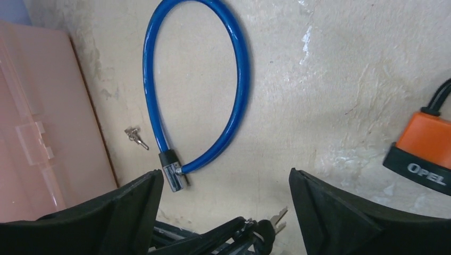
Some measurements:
Input: If the robot pushed the small key at pixel (132,131) sideways toward the padlock at pixel (418,155), would it push to the left or right, as seen by the camera?
Output: right
Input: Splitting the image down the middle and listing items per half, on which half's list, right or left, does the small key at pixel (132,131) appear?
Output: left
